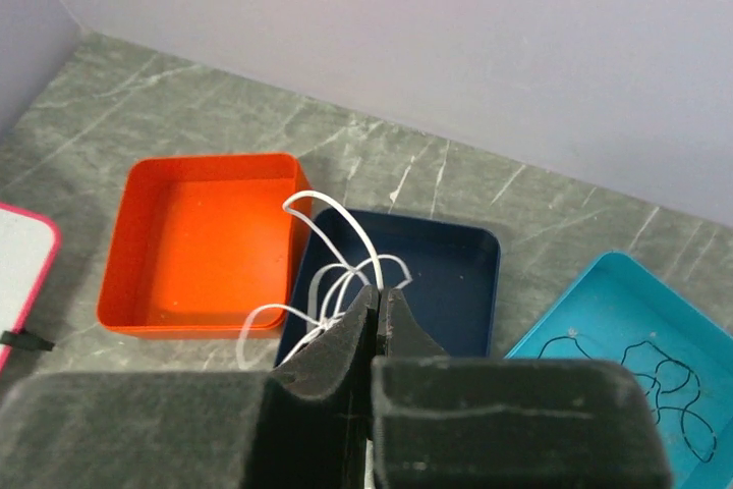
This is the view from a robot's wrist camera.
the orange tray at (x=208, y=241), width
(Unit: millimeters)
In reality, the orange tray at (x=208, y=241) is 192 millimeters wide.
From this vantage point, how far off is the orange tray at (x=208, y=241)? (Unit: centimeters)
Seen from the camera, the orange tray at (x=208, y=241) lies at a depth of 48.8 centimeters.
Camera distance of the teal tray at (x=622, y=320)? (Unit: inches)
From where the picture was taken, the teal tray at (x=622, y=320) is about 17.1 inches away.
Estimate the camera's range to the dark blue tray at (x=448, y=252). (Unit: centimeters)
The dark blue tray at (x=448, y=252) appears at a camera distance of 46.8 centimeters.
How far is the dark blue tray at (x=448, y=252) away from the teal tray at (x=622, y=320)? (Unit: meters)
The direct distance between the dark blue tray at (x=448, y=252) and the teal tray at (x=622, y=320) works out to 0.185 meters.
